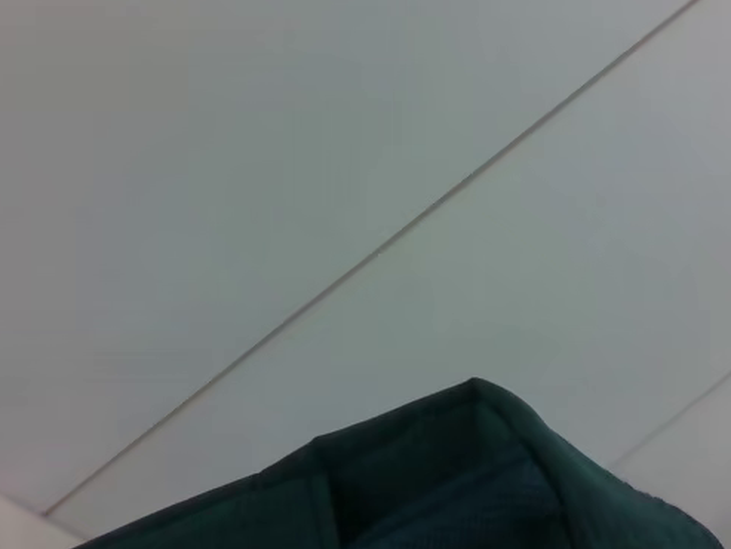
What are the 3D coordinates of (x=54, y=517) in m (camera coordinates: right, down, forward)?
(-0.170, 0.133, 0.497)

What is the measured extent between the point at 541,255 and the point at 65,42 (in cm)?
31.5

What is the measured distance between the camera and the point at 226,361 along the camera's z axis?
489 millimetres

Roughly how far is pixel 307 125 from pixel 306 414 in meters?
0.19

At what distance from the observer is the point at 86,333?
438 mm

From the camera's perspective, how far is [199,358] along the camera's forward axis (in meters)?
0.48

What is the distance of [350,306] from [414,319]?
0.05 meters

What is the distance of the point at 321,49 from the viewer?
410mm

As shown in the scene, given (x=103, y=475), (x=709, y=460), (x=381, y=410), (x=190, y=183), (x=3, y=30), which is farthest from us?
(x=709, y=460)

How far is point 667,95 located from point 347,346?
0.24m

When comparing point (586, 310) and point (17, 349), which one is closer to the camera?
point (17, 349)

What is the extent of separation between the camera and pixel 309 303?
0.49 metres

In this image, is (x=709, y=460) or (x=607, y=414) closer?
(x=607, y=414)

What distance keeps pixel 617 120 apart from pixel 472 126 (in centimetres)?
10.2

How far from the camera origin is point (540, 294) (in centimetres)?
58.3

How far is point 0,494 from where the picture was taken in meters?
0.47

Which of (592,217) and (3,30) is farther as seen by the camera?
(592,217)

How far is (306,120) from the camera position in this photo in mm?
427

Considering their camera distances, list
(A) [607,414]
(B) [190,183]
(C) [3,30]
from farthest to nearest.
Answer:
(A) [607,414], (B) [190,183], (C) [3,30]

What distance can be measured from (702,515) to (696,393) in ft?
0.68

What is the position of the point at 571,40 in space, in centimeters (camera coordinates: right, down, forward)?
(10.7, -12.2, 47.5)

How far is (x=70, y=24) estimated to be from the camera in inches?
14.00

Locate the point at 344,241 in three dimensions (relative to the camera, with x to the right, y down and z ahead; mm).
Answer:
(-11, -18, 480)
